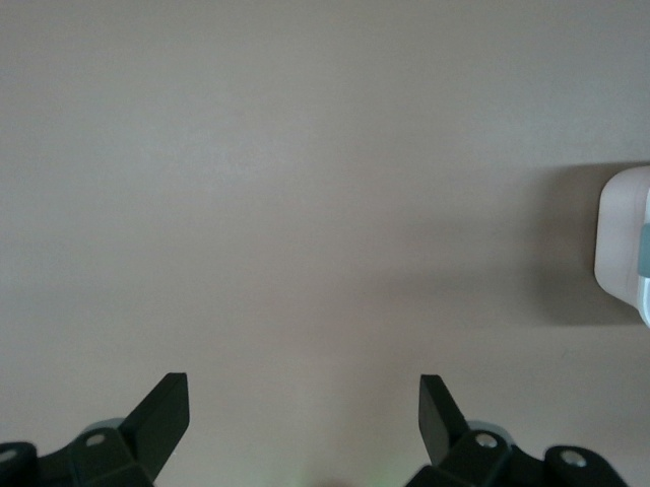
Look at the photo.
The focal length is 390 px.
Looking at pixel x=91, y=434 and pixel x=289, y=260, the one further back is pixel x=289, y=260.
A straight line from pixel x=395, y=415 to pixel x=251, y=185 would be 45.1 centimeters long.
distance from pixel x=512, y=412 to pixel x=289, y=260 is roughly 45.3 centimeters
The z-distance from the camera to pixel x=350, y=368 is 65.4 centimeters.
